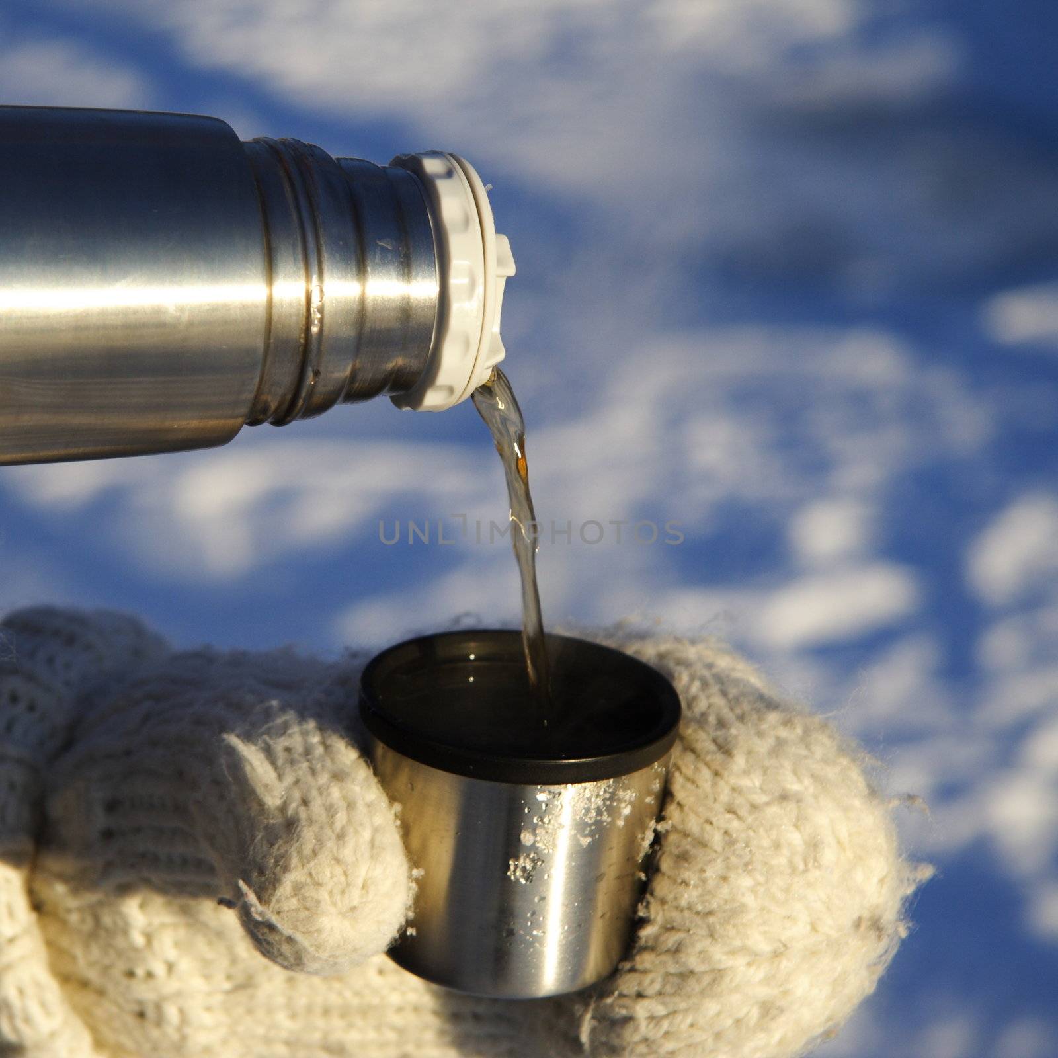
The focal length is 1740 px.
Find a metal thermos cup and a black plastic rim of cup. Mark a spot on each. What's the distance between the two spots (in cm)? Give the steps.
Metal thermos cup: pixel (518, 805), depth ≈ 35.6 cm
Black plastic rim of cup: pixel (506, 717), depth ≈ 40.8 cm
Gap across the image ≈ 1.3 cm
Depth gap = 40.8 − 35.6 = 5.2 cm
Total distance = √(gap across the image² + depth gap²) = √(1.3² + 5.2²) = 5.4 cm
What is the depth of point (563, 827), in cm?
36.0
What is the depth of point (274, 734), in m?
0.38
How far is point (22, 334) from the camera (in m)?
0.32
